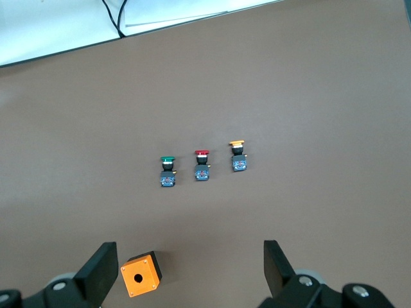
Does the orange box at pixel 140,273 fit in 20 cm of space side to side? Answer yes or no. yes
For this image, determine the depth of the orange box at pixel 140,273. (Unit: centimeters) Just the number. 61.1
